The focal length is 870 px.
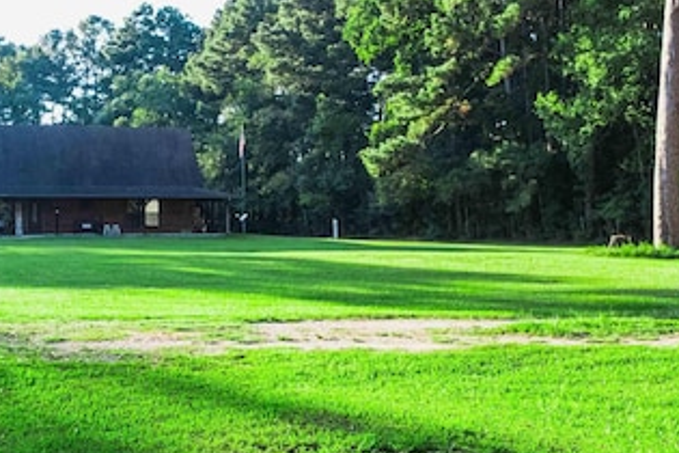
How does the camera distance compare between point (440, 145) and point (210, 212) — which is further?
point (210, 212)

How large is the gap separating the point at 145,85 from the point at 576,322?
182 ft

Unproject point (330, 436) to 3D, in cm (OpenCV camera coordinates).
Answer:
(-4, 96, 397)

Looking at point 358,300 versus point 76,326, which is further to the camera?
point 358,300

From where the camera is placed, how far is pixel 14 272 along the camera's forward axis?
15513 millimetres

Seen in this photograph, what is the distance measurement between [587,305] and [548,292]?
163cm

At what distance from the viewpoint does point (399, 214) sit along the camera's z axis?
4485cm

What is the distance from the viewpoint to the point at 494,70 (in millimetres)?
33454

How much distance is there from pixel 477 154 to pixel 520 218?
4515 mm

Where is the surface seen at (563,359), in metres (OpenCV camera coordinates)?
(1.55, 0.92, 6.01)

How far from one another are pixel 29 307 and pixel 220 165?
4247cm

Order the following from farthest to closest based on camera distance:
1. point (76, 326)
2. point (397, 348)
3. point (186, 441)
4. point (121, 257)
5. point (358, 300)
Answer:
point (121, 257)
point (358, 300)
point (76, 326)
point (397, 348)
point (186, 441)

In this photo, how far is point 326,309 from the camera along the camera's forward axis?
9.33 meters

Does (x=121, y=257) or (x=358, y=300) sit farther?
(x=121, y=257)

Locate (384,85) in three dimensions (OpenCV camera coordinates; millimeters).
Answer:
(1999, -6243, 38795)

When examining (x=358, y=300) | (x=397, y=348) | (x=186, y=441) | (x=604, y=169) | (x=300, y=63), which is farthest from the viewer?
(x=300, y=63)

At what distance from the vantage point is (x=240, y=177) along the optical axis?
51186 mm

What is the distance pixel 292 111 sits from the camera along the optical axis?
4816cm

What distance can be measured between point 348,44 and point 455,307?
3800cm

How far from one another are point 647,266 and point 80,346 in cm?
1169

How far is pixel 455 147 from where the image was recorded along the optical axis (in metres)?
39.6

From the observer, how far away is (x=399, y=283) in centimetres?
1250

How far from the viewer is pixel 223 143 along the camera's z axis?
5157cm
